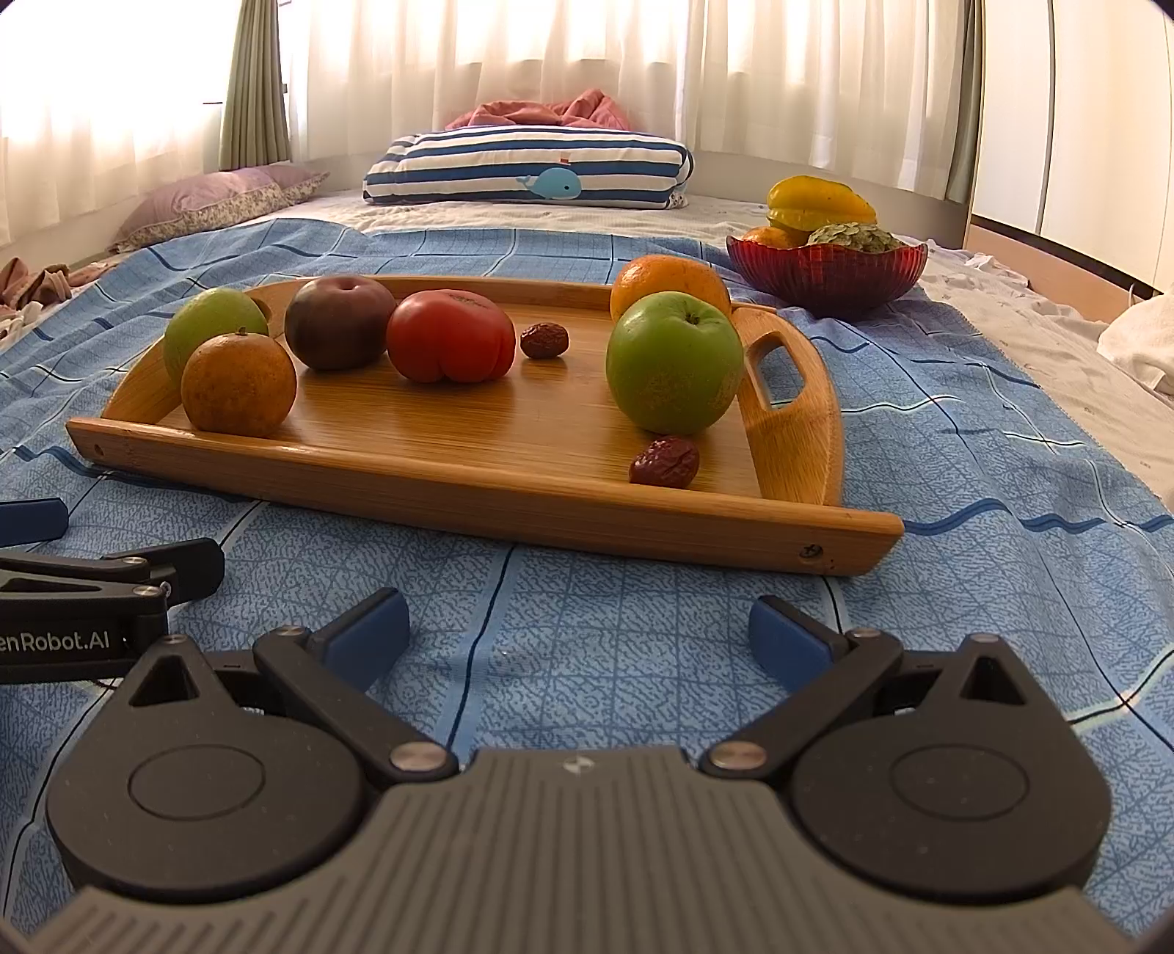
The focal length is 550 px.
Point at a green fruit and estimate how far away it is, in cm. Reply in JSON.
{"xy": [674, 352], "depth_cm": 20.7}
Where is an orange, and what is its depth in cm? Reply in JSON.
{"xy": [650, 273], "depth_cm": 27.6}
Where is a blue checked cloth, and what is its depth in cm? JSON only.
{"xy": [1033, 538], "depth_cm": 18.1}
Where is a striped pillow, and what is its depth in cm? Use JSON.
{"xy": [475, 164], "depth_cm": 102.2}
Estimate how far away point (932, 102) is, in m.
1.17
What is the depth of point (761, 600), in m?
0.14
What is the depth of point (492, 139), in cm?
102.4
